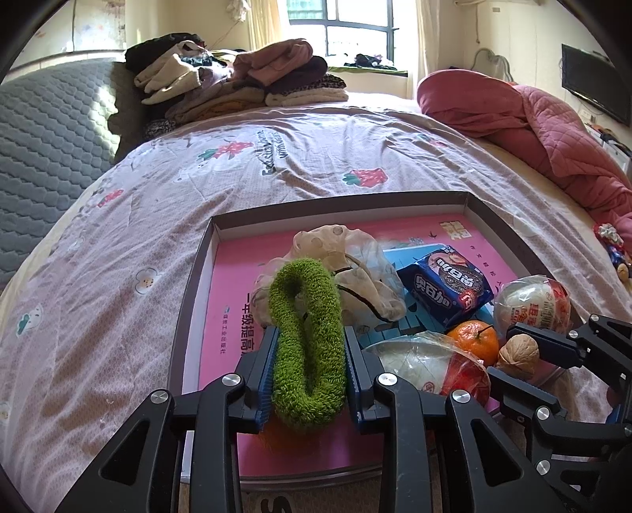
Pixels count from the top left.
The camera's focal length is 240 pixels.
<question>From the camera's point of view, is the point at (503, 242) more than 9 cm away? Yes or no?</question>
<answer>Yes.</answer>
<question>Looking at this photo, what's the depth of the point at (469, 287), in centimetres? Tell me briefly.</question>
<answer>Depth: 14.7 cm.</answer>
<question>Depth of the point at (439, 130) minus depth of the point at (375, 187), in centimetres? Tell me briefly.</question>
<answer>Roughly 17.5 cm farther from the camera.</answer>
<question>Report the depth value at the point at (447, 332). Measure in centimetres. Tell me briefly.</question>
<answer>It's about 14.7 cm away.</answer>
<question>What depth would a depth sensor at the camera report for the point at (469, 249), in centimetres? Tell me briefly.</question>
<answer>It's about 21.1 cm away.</answer>
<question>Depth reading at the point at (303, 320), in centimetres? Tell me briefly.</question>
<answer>I'd estimate 11.9 cm.</answer>
